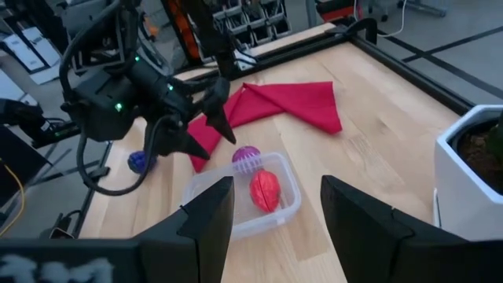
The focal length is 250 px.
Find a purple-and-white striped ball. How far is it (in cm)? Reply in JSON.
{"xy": [247, 163], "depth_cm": 43.0}
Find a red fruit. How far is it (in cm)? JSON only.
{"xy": [264, 184], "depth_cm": 38.4}
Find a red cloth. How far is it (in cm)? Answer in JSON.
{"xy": [302, 99], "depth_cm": 57.4}
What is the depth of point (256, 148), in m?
0.47
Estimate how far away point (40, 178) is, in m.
2.29
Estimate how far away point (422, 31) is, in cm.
250.4
